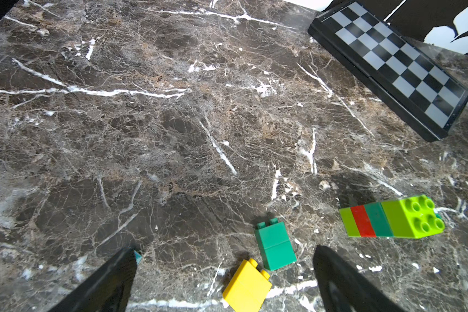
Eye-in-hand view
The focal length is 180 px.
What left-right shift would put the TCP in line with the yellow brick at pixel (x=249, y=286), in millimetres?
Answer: It's 27 mm right.
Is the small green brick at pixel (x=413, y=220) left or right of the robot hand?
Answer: Right, as far as I can tell.
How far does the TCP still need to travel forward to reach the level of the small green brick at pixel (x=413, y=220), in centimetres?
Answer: Still 5.9 cm.
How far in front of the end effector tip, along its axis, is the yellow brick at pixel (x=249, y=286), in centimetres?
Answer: 4.2 cm or so.
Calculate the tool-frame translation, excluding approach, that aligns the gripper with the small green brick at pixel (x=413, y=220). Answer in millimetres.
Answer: The gripper should go 173 mm right and 40 mm down.
